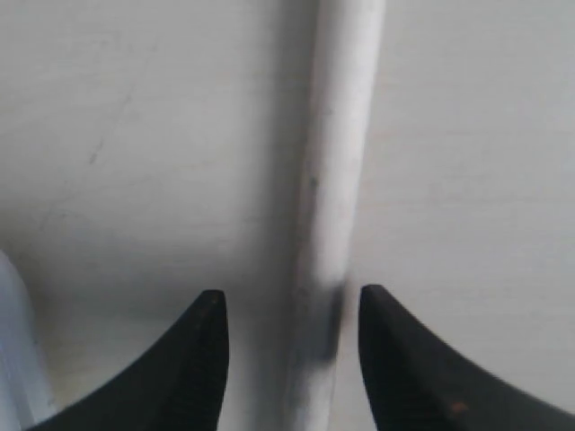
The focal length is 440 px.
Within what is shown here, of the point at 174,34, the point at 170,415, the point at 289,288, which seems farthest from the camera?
the point at 289,288

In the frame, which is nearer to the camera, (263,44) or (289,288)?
(263,44)

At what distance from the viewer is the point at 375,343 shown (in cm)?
10.1

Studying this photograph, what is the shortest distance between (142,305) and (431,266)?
8.7 cm

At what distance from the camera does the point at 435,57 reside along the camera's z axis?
110 mm

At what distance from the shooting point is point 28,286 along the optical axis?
133 millimetres

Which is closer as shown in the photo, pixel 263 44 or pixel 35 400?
pixel 263 44

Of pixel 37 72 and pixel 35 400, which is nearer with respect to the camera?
pixel 37 72

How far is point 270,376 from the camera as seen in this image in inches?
5.64

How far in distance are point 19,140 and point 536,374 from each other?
6.56 inches

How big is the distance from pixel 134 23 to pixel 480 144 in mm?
93

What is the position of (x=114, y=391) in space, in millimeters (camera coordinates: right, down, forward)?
(-28, 31, 73)

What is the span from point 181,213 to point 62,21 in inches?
2.20

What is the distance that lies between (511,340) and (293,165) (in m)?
0.09

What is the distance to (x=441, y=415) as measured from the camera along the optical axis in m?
0.06

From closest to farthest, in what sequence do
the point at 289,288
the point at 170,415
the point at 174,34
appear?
1. the point at 170,415
2. the point at 174,34
3. the point at 289,288

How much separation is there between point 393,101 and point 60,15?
0.278ft

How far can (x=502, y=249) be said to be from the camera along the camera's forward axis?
0.414ft

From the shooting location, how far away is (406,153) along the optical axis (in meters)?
0.12

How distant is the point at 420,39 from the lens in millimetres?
109

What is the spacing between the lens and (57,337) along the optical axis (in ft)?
0.46

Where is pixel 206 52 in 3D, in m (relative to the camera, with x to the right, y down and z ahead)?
(-0.020, -0.037, 0.111)

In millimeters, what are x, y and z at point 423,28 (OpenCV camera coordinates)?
(33, -41, 108)
